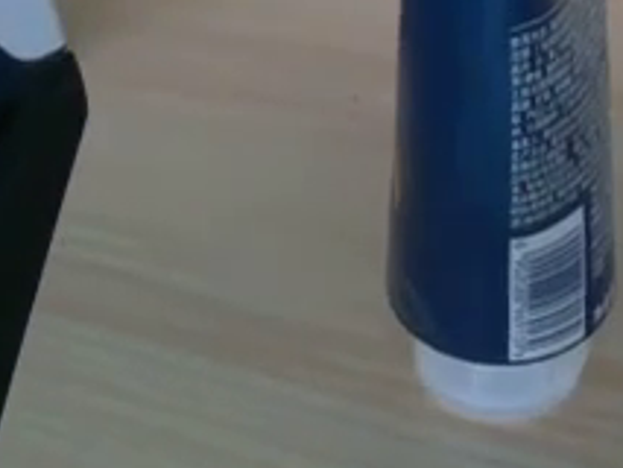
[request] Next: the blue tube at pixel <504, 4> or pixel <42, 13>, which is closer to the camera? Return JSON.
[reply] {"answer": "blue tube at pixel <504, 4>"}
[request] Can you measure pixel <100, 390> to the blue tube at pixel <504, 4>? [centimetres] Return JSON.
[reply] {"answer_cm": 17.4}
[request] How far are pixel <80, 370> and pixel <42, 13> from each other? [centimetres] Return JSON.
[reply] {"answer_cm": 19.1}
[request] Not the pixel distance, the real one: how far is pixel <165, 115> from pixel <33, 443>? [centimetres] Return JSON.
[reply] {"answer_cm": 16.3}
